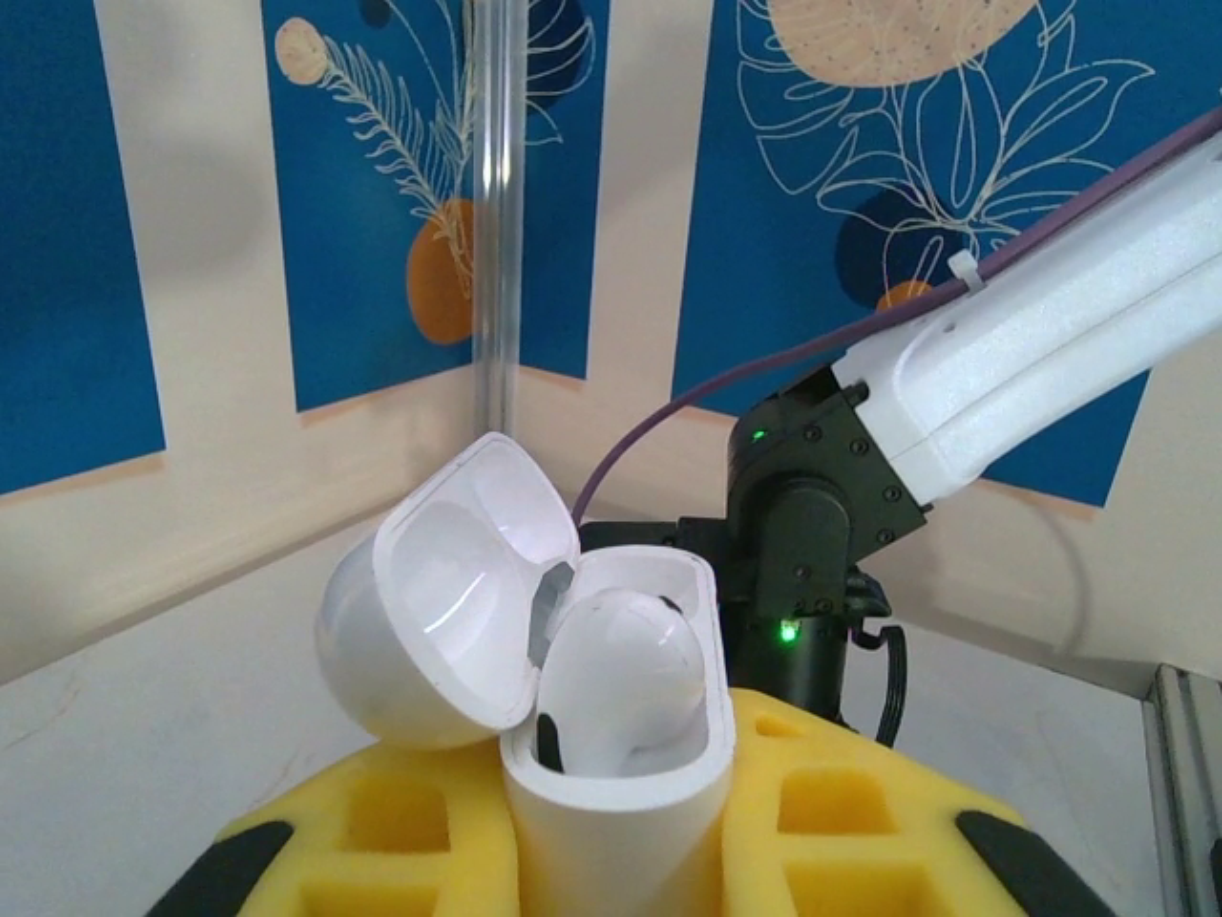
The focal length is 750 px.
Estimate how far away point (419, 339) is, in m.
0.826
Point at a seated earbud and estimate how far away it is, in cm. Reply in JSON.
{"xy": [621, 660], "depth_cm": 6.6}
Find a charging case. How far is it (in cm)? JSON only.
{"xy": [617, 782], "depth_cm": 6.0}
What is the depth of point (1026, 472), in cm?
65.9
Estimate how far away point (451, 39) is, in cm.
76.1
